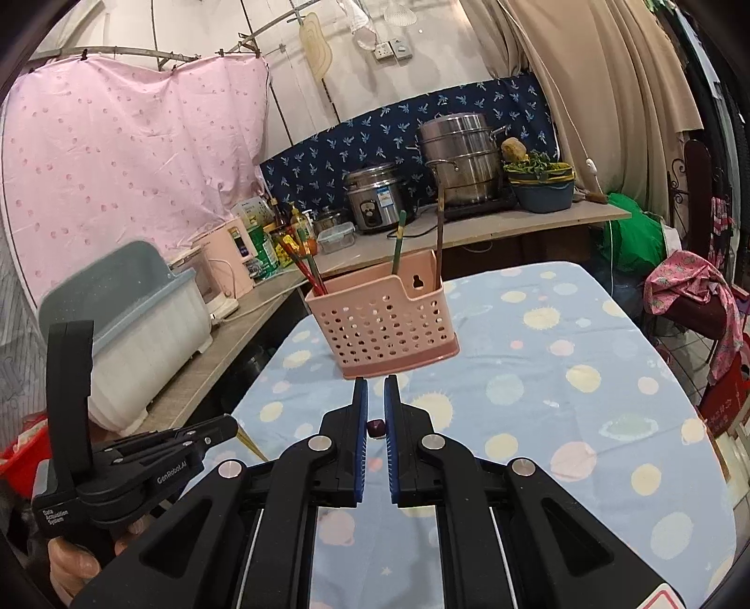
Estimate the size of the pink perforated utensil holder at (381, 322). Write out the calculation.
Actual span ≈ 18.0 cm
Opposite edges: (325, 337), (445, 300)
Span in the image = √((445 - 325)² + (337 - 300)²) = 126 px
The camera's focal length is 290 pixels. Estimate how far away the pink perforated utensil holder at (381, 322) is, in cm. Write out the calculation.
Depth = focal length · actual span / span in the image = 290 · 18.0 / 126 = 41.4 cm
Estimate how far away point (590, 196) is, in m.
0.766
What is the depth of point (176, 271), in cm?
65.9
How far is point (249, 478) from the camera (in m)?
0.063
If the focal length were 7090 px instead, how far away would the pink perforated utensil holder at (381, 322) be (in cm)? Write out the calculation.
Depth = focal length · actual span / span in the image = 7090 · 18.0 / 126 = 1012.9 cm
